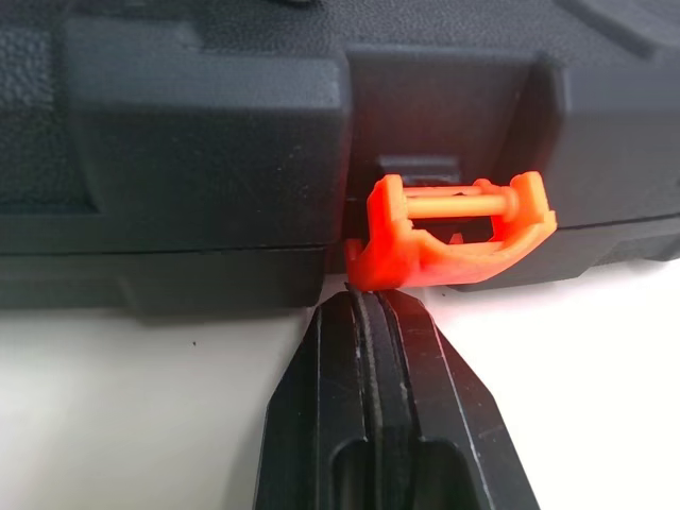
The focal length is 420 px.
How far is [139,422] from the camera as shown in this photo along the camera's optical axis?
8.2 cm

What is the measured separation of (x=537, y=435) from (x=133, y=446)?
8.5 centimetres

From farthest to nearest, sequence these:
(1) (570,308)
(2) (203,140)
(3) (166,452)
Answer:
(1) (570,308) > (3) (166,452) > (2) (203,140)

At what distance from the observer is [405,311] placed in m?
0.072

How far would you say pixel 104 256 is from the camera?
0.223ft

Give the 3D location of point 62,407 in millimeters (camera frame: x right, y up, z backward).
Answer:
(-56, -30, -82)

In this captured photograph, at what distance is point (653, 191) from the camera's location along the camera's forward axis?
8.0 centimetres

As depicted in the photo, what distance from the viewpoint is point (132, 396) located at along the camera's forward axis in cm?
8.5

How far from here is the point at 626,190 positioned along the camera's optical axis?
0.078 metres

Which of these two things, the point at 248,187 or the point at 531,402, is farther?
the point at 531,402

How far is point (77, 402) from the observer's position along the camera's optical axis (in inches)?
3.28

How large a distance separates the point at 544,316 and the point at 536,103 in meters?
0.064

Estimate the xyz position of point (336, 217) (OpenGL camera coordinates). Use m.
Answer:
(-0.001, 0.007, -0.071)

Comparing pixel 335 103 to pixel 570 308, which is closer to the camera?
pixel 335 103

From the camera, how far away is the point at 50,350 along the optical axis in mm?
88

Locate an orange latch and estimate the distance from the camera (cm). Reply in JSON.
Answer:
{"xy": [446, 228], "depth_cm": 7.5}

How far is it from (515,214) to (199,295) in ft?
0.199
